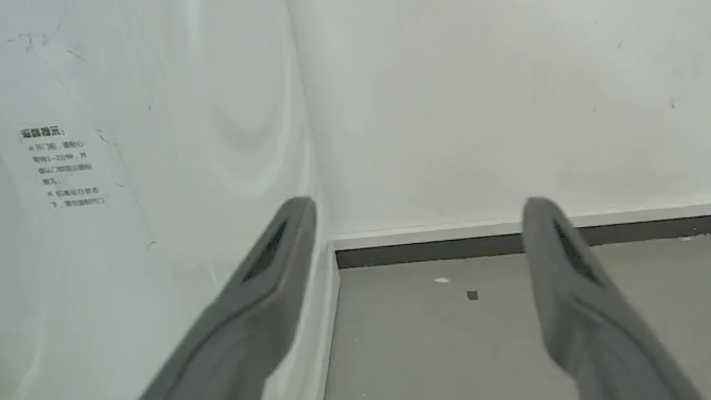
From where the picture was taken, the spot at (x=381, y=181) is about 86.3 centimetres away.
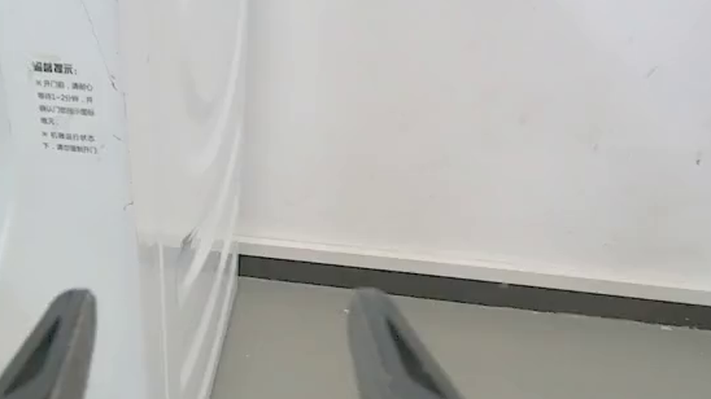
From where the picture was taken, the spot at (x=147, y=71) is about 34.0 centimetres away.
